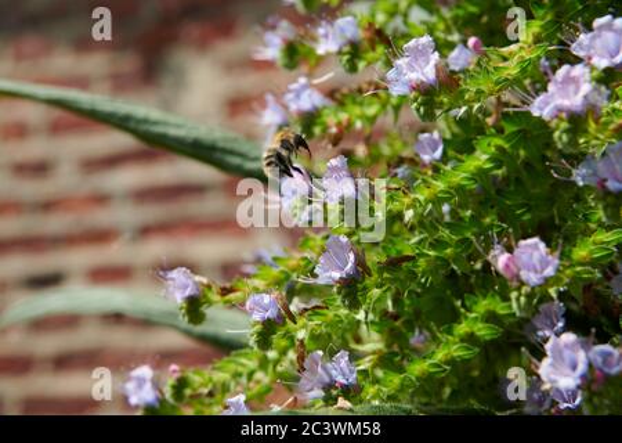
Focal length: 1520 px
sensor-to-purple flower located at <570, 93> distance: 338 mm
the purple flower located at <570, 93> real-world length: 16 mm
